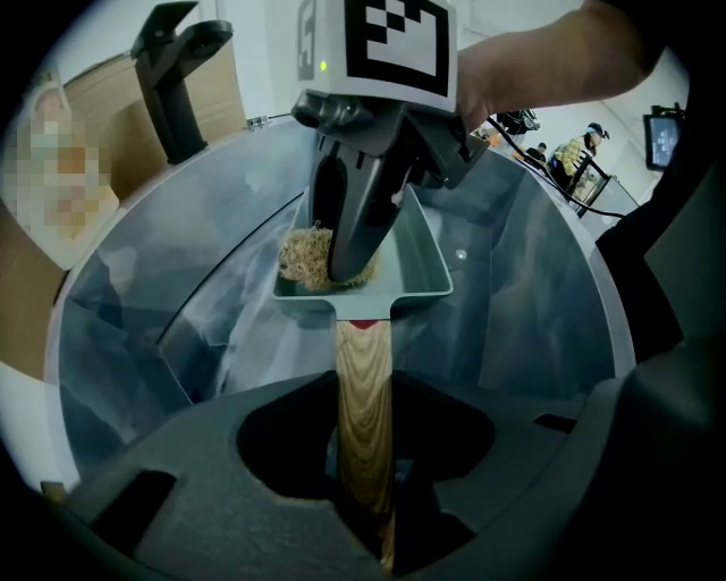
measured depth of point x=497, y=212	8.6in.
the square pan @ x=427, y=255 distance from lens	7.2in.
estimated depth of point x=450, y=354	5.7in.
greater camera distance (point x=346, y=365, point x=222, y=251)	Point x=222, y=251.
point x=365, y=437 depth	2.9in.
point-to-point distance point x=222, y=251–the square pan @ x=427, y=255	10.5in.
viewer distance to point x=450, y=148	2.9in.
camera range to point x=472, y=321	6.3in.
